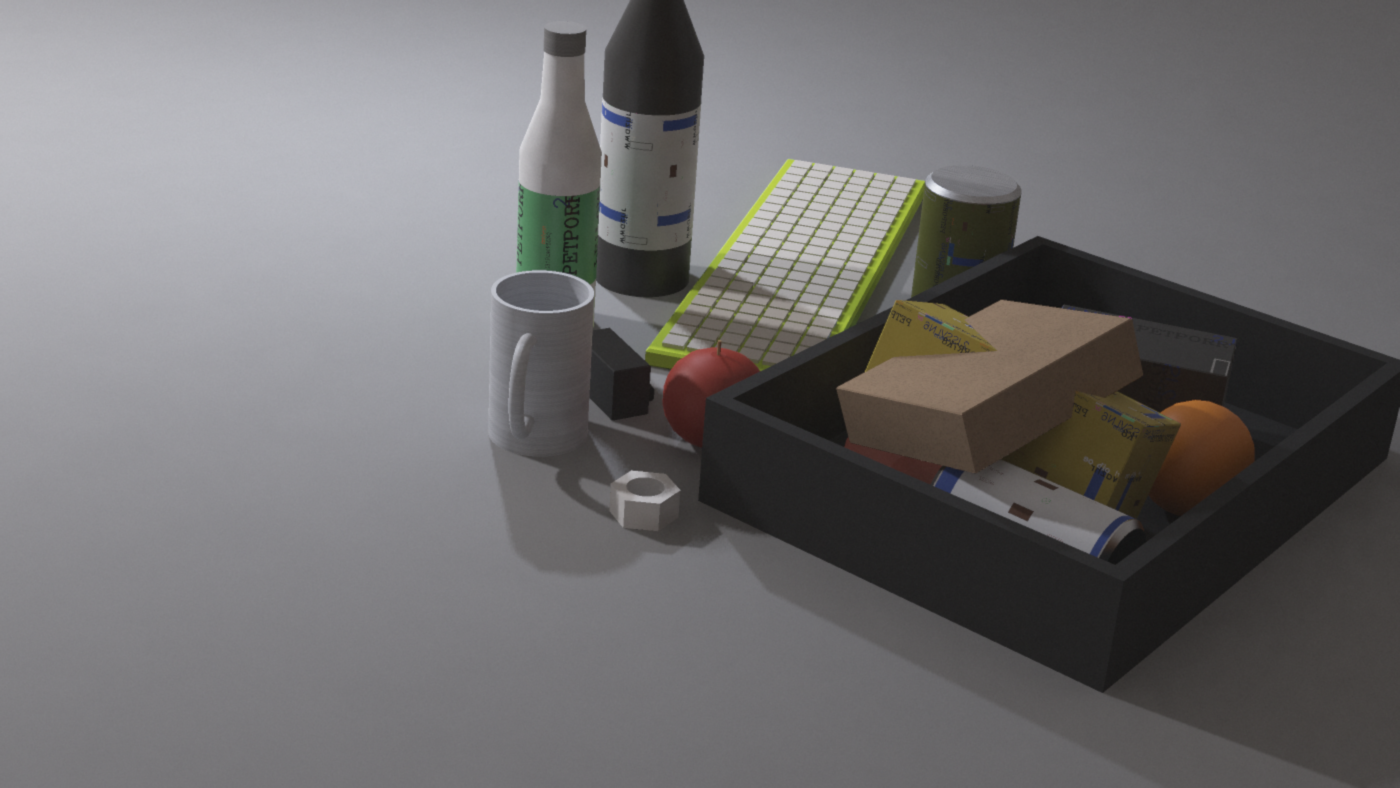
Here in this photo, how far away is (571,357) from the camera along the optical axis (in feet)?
4.396

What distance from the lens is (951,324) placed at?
4.280 ft

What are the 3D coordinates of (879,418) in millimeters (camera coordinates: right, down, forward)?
(111, 15, 1266)

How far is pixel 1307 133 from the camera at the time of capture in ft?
6.785

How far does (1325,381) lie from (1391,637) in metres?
0.261

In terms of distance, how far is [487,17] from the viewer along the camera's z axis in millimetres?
2237

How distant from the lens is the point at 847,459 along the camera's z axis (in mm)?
1232

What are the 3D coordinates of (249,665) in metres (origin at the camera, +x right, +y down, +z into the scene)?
(-0.249, 0.150, 1.132)

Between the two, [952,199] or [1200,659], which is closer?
[1200,659]

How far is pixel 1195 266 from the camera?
1.735m

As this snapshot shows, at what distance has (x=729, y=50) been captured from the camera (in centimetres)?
218.9

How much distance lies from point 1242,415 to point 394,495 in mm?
615

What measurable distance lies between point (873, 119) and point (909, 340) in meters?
0.750

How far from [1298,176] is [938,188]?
55.9 cm

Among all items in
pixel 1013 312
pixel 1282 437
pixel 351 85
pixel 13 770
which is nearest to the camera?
pixel 13 770

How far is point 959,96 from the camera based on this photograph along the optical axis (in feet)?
6.892

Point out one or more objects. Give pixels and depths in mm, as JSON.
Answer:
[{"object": "nut", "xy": [644, 500], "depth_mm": 1281}]

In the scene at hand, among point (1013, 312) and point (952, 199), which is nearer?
point (1013, 312)
